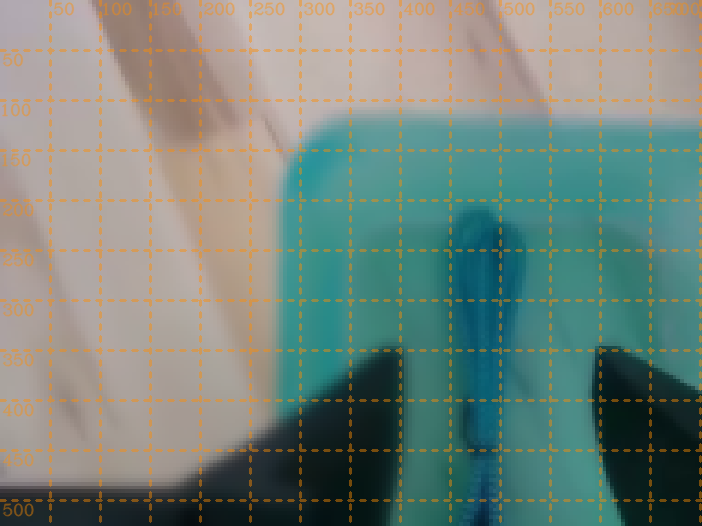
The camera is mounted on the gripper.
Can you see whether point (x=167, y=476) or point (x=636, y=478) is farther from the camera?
Point (x=167, y=476).
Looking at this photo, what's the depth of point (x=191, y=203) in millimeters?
206 mm.
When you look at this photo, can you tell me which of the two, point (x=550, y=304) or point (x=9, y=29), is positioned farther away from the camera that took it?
Point (x=9, y=29).
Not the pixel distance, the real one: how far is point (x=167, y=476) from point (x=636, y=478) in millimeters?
154 mm.
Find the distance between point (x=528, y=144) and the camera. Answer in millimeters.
192 mm.
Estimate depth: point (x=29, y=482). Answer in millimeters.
196 mm.
